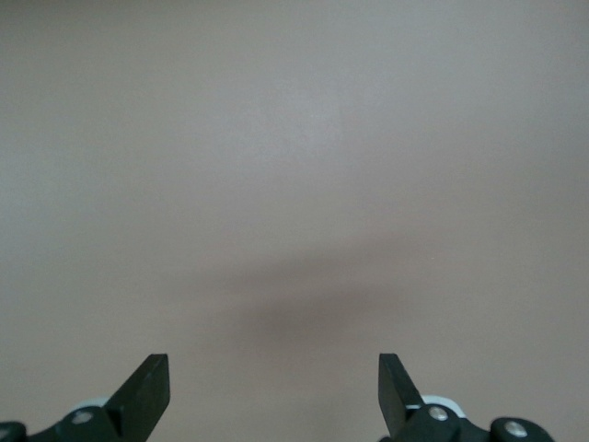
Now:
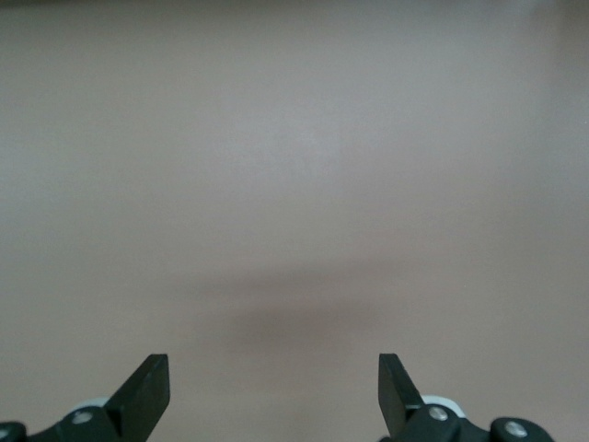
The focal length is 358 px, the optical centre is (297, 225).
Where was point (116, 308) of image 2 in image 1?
[104, 317]
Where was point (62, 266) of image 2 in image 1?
[38, 277]
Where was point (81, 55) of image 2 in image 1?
[26, 31]
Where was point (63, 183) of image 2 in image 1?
[28, 183]
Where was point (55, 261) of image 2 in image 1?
[30, 271]
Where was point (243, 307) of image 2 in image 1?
[246, 302]
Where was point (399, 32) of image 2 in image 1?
out of view
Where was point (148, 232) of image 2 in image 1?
[129, 229]
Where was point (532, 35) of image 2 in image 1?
out of view
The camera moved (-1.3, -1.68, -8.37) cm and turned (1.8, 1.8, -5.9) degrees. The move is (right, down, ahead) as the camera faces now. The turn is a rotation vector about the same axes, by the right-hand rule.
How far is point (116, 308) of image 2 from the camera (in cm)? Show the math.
In image 1: (104, 317)
Lens distortion: small
With the camera's turn undone = (104, 317) rotated by (-1.8, -1.8, 5.9) degrees = (78, 309)
Shift in x = 78 - 116 = -38 px
Pixels from centre = 78 - 297 = -219 px
Depth = (focal length * move right - pixels from centre * move ahead) / shift = (358 * (-1.3) - (-219) * (-8.37)) / (-38) = (-465.4 - 1833.03) / (-38) = -2298.43 / (-38) = 60.5 cm
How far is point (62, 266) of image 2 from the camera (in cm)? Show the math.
In image 1: (38, 277)
Lens distortion: small
With the camera's turn undone = (38, 277) rotated by (-1.8, -1.8, 5.9) degrees = (15, 262)
Shift in x = 15 - 62 = -47 px
Pixels from centre = 15 - 297 = -282 px
Depth = (focal length * move right - pixels from centre * move ahead) / shift = (358 * (-1.3) - (-282) * (-8.37)) / (-47) = (-465.4 - 2360.34) / (-47) = -2825.74 / (-47) = 60.1 cm
